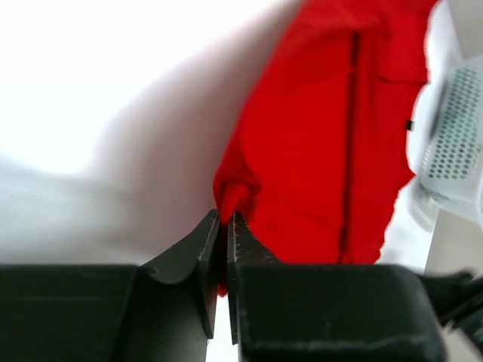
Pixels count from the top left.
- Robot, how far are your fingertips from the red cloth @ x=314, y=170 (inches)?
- About 7.2in
